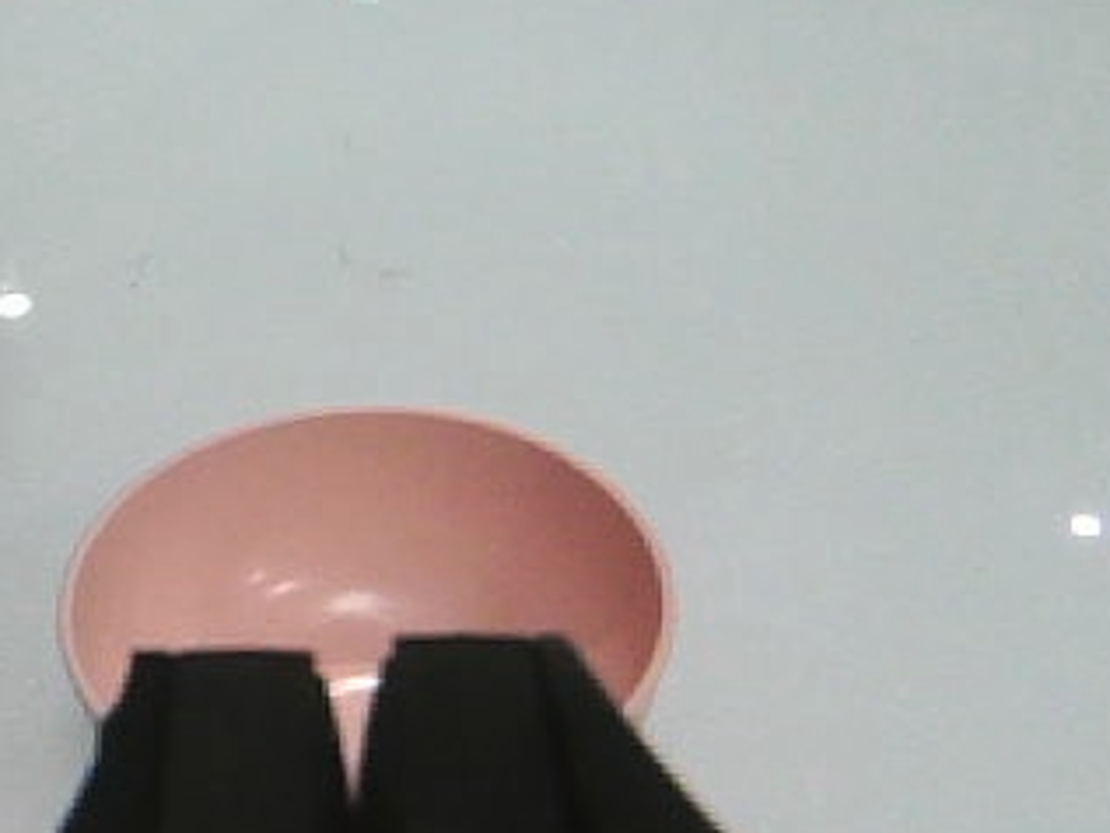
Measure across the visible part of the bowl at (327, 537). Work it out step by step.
Physical size ~ 13.2 cm
Edge pixels: (59, 626), (652, 538)
Apparent size = sqrt((652 - 59)**2 + (626 - 538)**2) = 599 px
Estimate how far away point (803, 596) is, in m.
0.458
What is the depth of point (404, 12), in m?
0.822
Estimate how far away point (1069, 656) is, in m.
0.436
